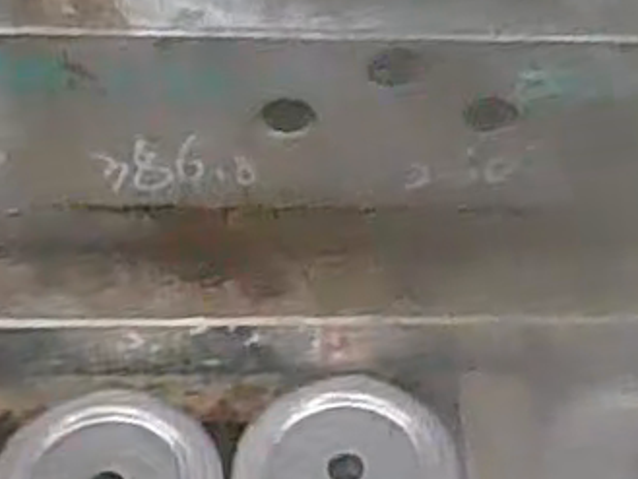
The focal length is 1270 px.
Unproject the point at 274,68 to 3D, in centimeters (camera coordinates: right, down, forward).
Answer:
(-1.8, -6.7, 50.0)

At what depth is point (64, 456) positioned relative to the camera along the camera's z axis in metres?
0.577

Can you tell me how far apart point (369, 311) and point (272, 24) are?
15.2 cm

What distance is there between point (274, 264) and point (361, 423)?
3.27 inches

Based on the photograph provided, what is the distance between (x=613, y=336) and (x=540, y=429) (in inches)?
2.23

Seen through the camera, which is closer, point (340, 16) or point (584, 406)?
point (340, 16)

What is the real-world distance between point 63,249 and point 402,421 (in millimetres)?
172

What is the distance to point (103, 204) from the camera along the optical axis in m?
0.559

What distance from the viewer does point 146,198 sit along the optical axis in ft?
1.814

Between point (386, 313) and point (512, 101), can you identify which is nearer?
point (512, 101)

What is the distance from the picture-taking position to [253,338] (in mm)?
581

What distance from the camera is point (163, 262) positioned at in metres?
0.574

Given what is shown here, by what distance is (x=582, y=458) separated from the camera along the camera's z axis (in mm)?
595

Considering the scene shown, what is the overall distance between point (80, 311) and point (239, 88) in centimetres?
13.7

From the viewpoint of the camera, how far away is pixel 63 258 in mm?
574

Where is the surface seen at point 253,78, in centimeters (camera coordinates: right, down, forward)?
(-2.6, -6.4, 50.2)

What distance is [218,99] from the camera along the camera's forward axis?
0.512 metres

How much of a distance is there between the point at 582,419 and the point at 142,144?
0.795ft

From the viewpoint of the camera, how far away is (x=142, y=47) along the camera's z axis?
1.624 ft

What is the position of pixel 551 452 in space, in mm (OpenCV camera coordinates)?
(110, 101, 596)

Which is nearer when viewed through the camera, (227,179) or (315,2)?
(315,2)
